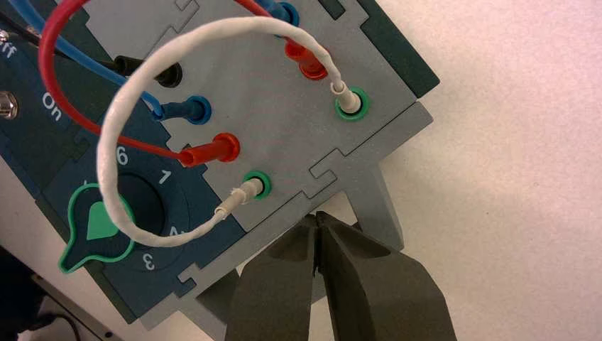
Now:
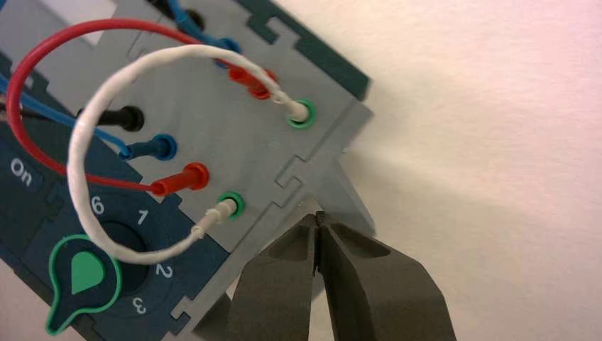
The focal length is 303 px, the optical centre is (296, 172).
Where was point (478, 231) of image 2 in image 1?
[592, 240]
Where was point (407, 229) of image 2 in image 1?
[502, 227]
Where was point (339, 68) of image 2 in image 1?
moved
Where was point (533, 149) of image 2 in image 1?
out of view
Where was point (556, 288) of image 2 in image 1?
out of view
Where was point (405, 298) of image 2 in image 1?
on the gripper
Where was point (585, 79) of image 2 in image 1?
out of view
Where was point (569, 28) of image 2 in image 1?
out of view
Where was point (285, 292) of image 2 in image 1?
on the gripper
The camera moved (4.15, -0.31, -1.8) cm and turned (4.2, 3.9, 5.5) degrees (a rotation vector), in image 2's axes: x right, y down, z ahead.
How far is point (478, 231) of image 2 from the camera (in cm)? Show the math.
In image 1: (592, 240)
Lens distortion: small
With the camera's turn undone = (592, 240) rotated by (-4.2, -3.9, -5.5) degrees = (564, 232)
Shift in x = 564 - 478 = 86 px
Pixels from centre = 564 - 296 = 268 px
Depth = (focal length * move right - pixels from centre * move ahead) / shift = (303 * 4.15 - 268 * (-1.8)) / 86 = (1257.45 - (-482.4)) / 86 = 1739.85 / 86 = 20.2 cm
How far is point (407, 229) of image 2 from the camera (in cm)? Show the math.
In image 1: (502, 227)
Lens distortion: small
With the camera's turn undone = (502, 227) rotated by (-4.2, -3.9, -5.5) degrees = (481, 229)
Shift in x = 481 - 407 = 74 px
Pixels from centre = 481 - 296 = 185 px
Depth = (focal length * move right - pixels from centre * move ahead) / shift = (303 * 4.15 - 185 * (-1.8)) / 74 = (1257.45 - (-333)) / 74 = 1590.45 / 74 = 21.5 cm
